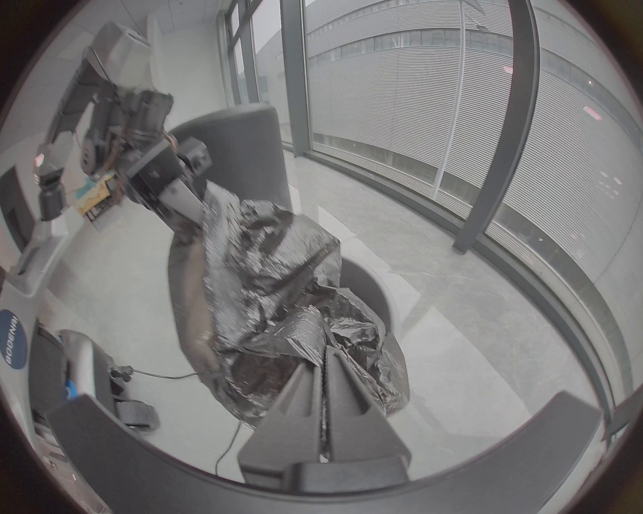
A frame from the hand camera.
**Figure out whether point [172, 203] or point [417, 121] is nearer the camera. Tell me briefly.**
Of point [417, 121] and point [172, 203], the lower depth value goes to point [172, 203].

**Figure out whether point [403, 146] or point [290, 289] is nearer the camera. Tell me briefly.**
Of point [290, 289] and point [403, 146], the lower depth value goes to point [290, 289].

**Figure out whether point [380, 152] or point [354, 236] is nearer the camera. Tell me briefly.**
Of point [354, 236] and point [380, 152], the lower depth value goes to point [354, 236].

